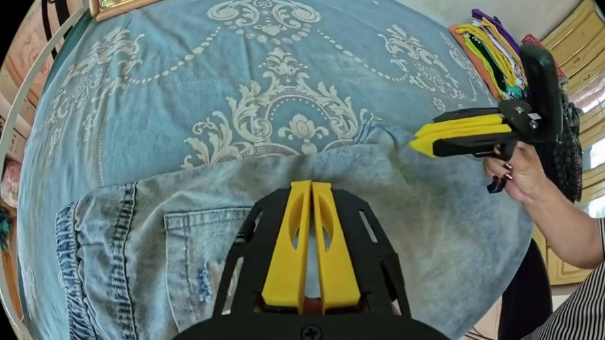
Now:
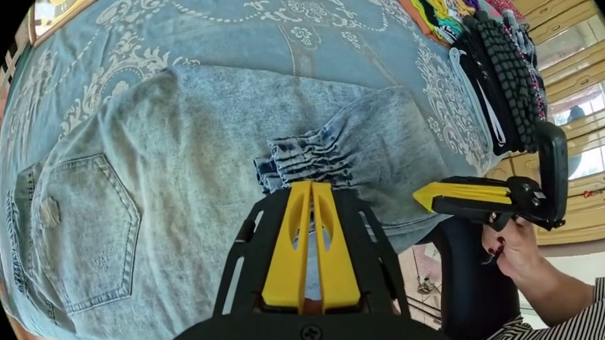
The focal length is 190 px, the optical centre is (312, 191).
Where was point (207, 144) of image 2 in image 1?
[420, 213]
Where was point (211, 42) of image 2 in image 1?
[386, 101]
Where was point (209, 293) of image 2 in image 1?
hidden
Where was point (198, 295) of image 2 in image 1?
hidden
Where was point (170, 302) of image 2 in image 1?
out of view
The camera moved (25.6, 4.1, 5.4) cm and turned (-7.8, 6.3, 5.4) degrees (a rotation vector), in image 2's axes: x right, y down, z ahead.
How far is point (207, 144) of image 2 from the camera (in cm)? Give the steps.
Same point in image 1: (420, 213)
Lens distortion: too large to triangulate
Depth ≈ 20.7 cm
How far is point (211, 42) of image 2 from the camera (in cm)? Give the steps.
Same point in image 1: (386, 101)
Lens distortion: too large to triangulate
Depth ≈ 23.9 cm
